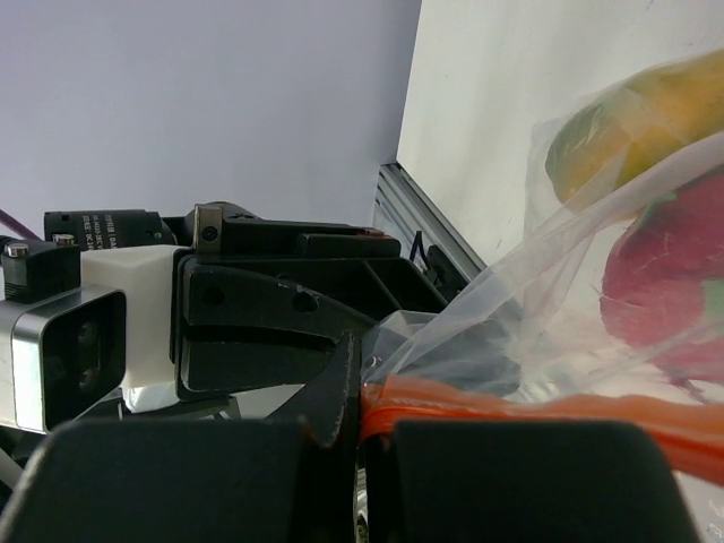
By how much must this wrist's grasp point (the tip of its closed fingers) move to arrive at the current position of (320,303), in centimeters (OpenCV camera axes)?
(-1.5, -0.9, 1.6)

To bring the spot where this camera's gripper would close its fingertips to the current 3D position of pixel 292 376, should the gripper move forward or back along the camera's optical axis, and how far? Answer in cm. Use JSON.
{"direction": "forward", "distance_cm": 2.4}

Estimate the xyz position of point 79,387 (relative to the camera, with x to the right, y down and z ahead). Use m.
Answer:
(-0.093, 0.036, 0.141)

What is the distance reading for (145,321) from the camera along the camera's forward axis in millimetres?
165

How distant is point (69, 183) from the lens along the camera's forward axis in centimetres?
61.9

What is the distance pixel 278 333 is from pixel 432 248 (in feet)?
1.687

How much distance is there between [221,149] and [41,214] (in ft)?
0.893

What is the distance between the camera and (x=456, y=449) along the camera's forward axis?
0.032 metres

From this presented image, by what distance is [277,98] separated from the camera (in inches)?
25.74

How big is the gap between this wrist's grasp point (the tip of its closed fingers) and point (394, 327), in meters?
0.016

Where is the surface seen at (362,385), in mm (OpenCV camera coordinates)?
(-1, 23, 93)

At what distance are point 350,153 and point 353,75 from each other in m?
0.133

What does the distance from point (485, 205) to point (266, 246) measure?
408 mm

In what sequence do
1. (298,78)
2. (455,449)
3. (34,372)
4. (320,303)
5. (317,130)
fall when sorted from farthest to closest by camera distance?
1. (317,130)
2. (298,78)
3. (320,303)
4. (34,372)
5. (455,449)

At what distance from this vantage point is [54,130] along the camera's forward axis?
56.8 centimetres

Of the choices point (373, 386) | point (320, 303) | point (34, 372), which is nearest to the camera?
point (373, 386)

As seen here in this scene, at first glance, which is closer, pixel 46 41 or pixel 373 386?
pixel 373 386

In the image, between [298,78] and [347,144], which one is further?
[347,144]

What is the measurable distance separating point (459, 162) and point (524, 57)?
161 millimetres

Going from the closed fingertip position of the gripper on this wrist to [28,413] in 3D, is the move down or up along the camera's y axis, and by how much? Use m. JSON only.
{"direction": "down", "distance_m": 0.021}

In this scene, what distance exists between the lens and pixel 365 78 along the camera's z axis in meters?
0.684

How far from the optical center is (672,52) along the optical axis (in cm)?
31.2

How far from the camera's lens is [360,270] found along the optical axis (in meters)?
0.196

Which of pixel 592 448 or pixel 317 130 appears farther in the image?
pixel 317 130

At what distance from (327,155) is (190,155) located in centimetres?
21.9

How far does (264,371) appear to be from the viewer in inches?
6.75

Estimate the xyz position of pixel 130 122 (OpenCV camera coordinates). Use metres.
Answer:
(-0.321, -0.209, 0.596)
